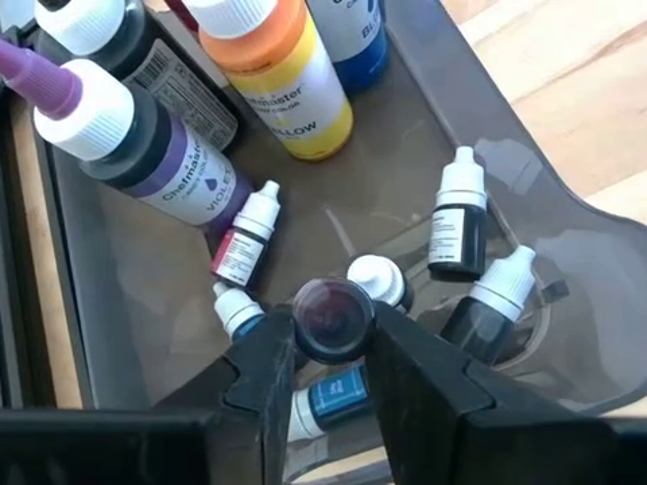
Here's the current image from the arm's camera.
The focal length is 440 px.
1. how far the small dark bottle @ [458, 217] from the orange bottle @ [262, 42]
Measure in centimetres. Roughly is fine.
9cm
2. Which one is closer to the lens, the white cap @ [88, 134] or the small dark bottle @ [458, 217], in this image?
the white cap
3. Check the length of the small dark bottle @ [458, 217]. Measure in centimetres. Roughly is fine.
5cm
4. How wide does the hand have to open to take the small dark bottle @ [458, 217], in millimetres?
18mm
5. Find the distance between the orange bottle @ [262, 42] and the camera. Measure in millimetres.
132mm
